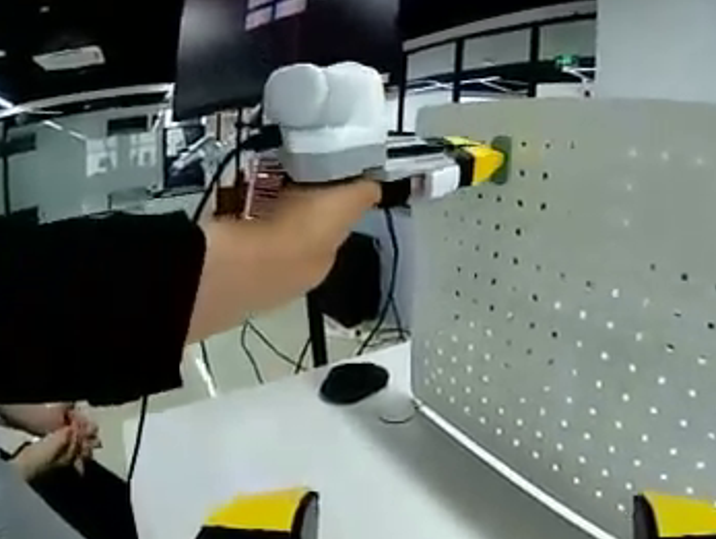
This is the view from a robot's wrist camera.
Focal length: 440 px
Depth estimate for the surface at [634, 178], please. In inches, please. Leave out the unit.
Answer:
9.6
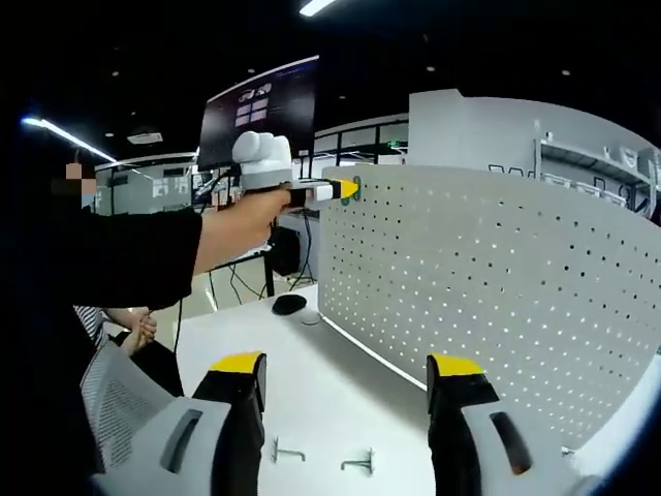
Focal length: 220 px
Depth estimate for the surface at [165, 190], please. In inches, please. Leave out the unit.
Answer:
150.6
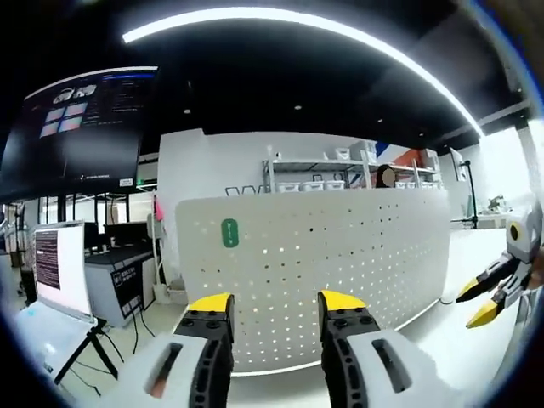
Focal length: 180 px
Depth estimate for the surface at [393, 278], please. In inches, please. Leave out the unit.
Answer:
12.2
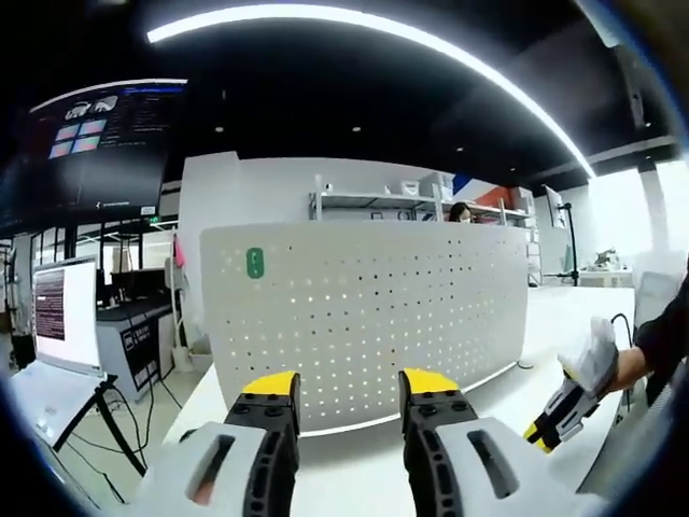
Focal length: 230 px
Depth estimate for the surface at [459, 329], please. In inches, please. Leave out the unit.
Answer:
15.6
